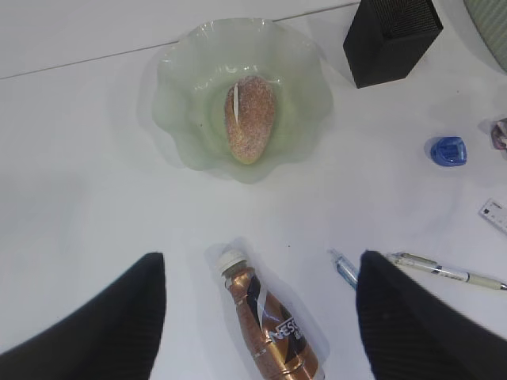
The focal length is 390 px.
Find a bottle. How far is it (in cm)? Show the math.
Pixel: (282, 354)
Edges: (242, 334), (286, 308)
Apparent size = √((286 - 242)² + (334 - 308)²) = 51 px
Real size ≈ 5.3 cm
Depth = focal length × real size / apparent size = 390 × 5.3 / 51 = 40.5 cm
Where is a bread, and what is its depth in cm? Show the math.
Pixel: (249, 124)
Edges: (250, 76), (250, 163)
Apparent size = 163 - 76 = 87 px
Real size ≈ 10.8 cm
Depth = focal length × real size / apparent size = 390 × 10.8 / 87 = 48.4 cm
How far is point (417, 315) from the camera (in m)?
0.08
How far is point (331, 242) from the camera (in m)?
0.48
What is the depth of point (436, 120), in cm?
52.7
